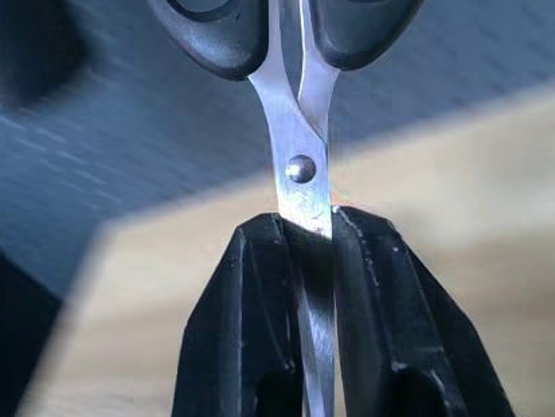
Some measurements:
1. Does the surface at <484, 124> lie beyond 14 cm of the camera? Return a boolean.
True
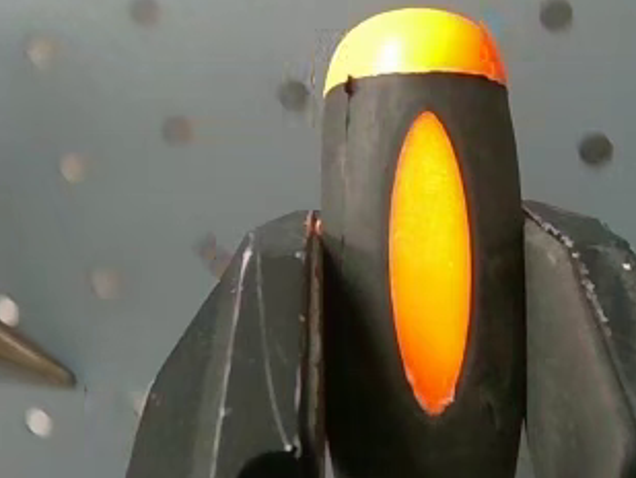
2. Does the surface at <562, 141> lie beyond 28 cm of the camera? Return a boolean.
False
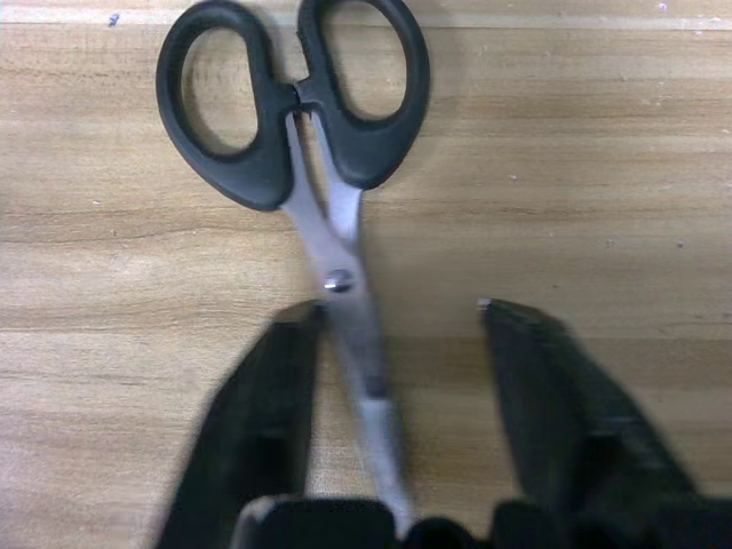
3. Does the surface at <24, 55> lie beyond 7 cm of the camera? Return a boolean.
True
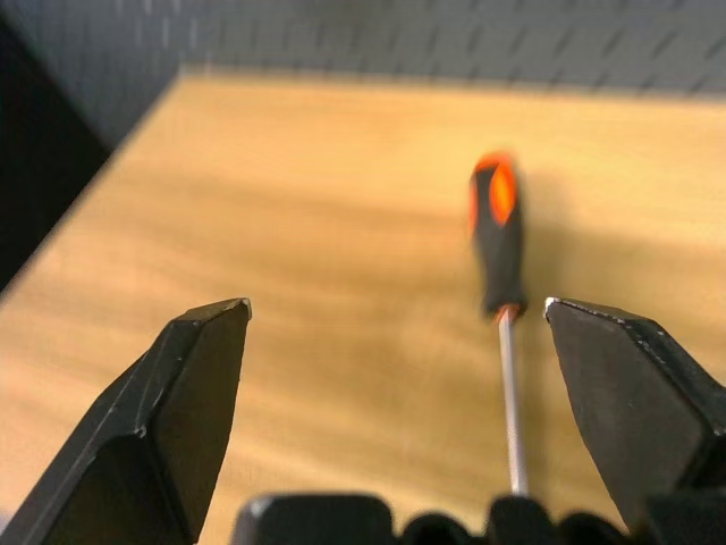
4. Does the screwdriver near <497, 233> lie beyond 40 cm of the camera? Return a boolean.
False
